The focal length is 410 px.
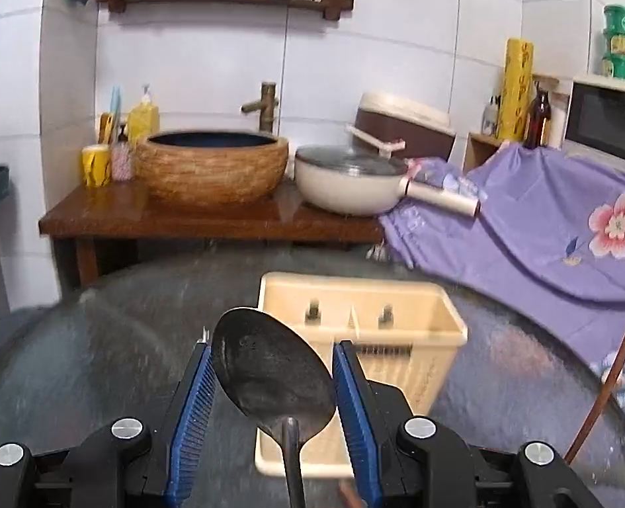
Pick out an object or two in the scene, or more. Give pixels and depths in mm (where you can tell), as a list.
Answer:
- cream utensil holder [363, 319]: 322 mm
- glass table [79, 365]
- dark spoon [274, 378]: 114 mm

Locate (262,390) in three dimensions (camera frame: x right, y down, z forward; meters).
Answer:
(-0.014, 0.040, 0.113)

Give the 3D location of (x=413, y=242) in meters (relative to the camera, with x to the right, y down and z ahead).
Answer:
(0.235, -0.026, 0.923)

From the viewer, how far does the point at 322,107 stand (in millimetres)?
1234

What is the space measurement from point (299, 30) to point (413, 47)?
38.6 cm

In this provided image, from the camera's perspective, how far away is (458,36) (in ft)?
3.974

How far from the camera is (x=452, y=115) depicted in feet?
4.356

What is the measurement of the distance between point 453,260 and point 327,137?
0.613 m

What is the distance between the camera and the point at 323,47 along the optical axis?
45.51 inches

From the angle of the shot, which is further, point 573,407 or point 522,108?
point 522,108

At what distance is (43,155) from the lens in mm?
761

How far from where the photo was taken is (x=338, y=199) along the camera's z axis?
909 mm

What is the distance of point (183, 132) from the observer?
105.6 cm

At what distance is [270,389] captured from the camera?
0.370ft

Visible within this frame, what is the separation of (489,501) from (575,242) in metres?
0.969

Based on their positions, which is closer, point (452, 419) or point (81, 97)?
point (452, 419)

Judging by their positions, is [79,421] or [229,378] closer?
[229,378]

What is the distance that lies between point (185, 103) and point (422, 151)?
0.720 meters
